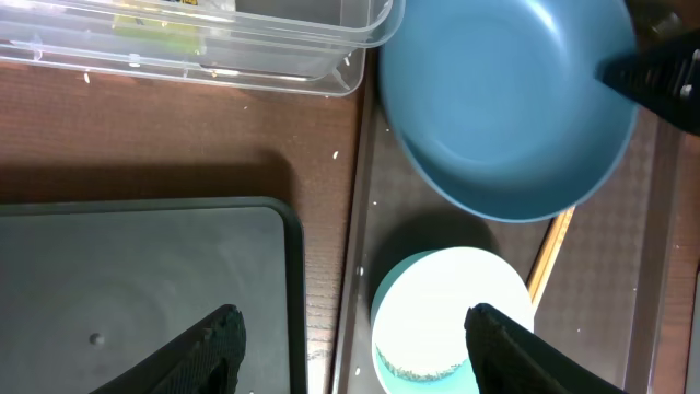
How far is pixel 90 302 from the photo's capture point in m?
0.230

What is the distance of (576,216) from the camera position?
31.4cm

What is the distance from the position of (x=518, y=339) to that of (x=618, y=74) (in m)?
0.274

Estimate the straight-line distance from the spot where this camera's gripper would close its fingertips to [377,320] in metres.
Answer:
0.152

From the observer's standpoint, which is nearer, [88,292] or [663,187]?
[88,292]

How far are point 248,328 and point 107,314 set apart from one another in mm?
92

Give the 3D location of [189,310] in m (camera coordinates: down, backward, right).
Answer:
(0.078, -0.244, -0.113)

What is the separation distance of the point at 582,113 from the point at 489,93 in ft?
0.250

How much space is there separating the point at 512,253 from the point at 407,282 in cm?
10.2

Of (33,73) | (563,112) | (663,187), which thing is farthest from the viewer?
(663,187)

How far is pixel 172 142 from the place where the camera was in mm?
238

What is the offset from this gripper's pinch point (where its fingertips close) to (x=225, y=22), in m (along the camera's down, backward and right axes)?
(-0.108, -0.054, -0.053)

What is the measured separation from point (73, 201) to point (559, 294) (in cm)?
38.4

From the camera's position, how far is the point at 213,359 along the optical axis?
3.01 inches

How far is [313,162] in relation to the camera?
10.26 inches

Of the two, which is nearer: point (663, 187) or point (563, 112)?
point (563, 112)

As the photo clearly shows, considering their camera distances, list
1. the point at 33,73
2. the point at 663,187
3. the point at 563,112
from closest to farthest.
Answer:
the point at 33,73 → the point at 563,112 → the point at 663,187

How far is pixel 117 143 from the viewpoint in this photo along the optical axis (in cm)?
23.1

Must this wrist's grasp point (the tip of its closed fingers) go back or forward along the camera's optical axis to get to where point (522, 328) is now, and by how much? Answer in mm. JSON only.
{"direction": "back", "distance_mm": 20}

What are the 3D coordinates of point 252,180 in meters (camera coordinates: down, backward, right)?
(-0.013, -0.251, -0.071)

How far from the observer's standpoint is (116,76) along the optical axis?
0.229m

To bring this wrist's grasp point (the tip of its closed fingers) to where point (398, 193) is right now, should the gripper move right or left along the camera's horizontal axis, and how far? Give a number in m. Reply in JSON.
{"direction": "right", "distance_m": 0.036}

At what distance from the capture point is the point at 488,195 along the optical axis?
0.268m

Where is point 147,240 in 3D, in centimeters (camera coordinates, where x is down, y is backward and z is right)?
(2.8, -23.6, -13.7)

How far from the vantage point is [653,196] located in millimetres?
331

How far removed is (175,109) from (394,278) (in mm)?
190

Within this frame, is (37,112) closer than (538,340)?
No
